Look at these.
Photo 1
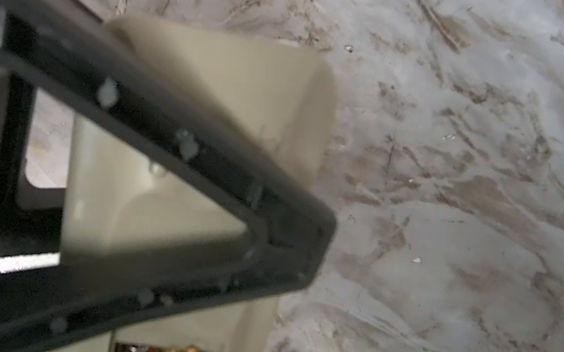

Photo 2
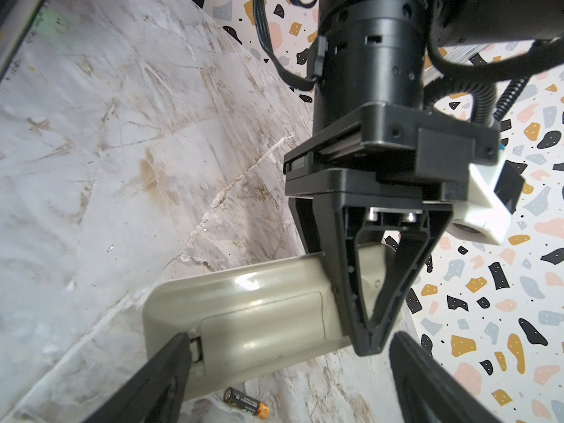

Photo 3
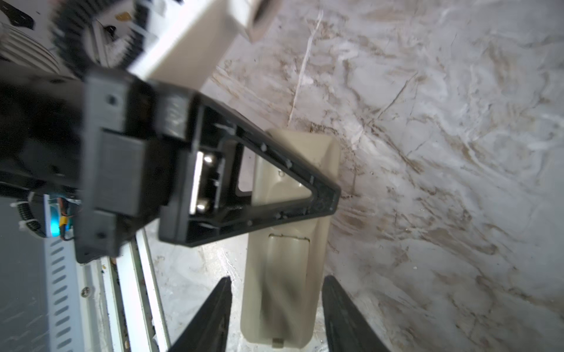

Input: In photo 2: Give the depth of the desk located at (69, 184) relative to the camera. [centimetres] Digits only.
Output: 18.0
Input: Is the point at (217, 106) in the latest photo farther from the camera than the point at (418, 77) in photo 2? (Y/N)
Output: N
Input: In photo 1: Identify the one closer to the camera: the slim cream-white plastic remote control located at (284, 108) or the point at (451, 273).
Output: slim cream-white plastic remote control located at (284, 108)
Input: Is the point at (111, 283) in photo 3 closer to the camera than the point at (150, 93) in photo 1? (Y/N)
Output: N
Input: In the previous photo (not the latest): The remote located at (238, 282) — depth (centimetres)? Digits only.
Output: 10.8
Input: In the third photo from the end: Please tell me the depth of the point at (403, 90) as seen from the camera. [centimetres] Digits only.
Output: 24.2
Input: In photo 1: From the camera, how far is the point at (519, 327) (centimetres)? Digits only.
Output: 25.3
